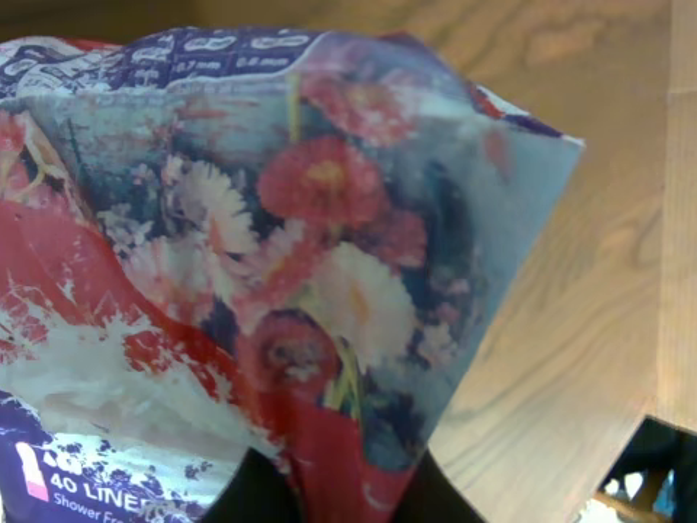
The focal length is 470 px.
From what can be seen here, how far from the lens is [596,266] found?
0.42 metres

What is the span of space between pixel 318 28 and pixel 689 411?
71.2cm

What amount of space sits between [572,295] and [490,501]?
6.95 inches

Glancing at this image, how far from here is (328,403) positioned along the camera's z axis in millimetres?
66

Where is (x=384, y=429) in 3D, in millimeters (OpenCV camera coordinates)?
(5, 23, 64)

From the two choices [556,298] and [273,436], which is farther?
[556,298]

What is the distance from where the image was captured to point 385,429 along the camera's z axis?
64mm

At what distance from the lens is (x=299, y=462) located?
0.210ft

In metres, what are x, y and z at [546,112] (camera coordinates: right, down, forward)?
(0.138, -0.104, 0.334)

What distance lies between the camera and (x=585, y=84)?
0.37 m

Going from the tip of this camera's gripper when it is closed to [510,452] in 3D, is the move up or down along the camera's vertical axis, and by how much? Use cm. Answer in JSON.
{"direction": "down", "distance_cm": 11.0}

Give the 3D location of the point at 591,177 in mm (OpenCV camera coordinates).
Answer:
(200, -69, 395)

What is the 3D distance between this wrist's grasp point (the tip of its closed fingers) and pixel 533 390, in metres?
0.32

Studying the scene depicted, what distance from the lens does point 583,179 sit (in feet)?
1.26

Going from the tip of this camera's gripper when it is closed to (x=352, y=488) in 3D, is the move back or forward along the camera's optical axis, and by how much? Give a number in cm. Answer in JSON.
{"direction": "back", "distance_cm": 3.0}

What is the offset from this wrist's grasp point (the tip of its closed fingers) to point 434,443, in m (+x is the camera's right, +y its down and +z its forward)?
(0.058, 0.078, 0.199)

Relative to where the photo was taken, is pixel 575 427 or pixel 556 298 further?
pixel 575 427

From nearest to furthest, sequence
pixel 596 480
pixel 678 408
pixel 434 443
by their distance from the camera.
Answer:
pixel 434 443 < pixel 596 480 < pixel 678 408

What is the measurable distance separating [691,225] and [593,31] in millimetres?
309

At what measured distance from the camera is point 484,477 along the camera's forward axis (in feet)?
1.12

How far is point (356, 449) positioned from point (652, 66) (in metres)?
0.54

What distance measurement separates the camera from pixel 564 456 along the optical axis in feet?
1.42

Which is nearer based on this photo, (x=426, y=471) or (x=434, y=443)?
(x=426, y=471)

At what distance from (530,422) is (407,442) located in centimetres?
35.6

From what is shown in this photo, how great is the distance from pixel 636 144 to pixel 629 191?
4.5cm

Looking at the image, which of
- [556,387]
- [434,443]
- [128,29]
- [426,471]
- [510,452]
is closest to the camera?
[426,471]

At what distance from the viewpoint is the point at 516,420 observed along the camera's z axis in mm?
360
